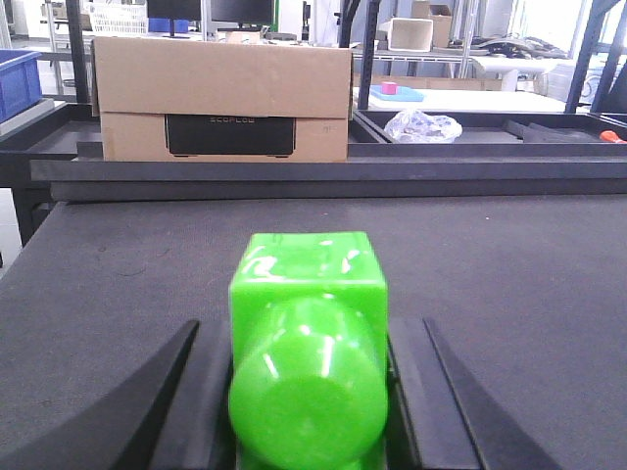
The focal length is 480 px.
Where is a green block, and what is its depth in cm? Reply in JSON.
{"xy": [308, 399], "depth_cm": 8.1}
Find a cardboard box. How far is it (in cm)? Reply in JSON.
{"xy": [179, 100], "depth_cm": 85.7}
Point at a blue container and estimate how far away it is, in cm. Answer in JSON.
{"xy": [21, 88], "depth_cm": 148.9}
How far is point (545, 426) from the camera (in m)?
0.458
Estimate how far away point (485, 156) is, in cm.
124.0
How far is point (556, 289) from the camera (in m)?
0.691
